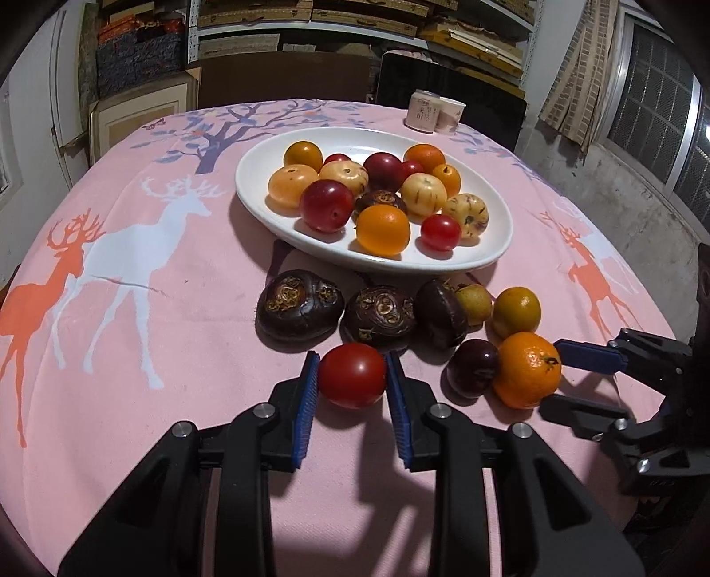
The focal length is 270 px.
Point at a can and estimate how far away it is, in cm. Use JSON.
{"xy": [421, 111], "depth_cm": 46.1}
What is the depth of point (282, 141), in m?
0.261
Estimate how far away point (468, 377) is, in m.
0.126
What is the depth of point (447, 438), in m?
0.066
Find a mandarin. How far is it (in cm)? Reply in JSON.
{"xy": [527, 369], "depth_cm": 11.7}
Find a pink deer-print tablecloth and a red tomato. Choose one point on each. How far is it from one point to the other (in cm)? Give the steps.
Pink deer-print tablecloth: at (133, 311), depth ≈ 13.5 cm
Red tomato: at (351, 375), depth ≈ 11.0 cm
Offset in the image plane ≈ 14.3 cm
Depth offset = 13.5 − 11.0 = 2.5 cm
Distance = √(offset in the image plane² + depth offset²) = √(14.3² + 2.5²) = 14.5 cm
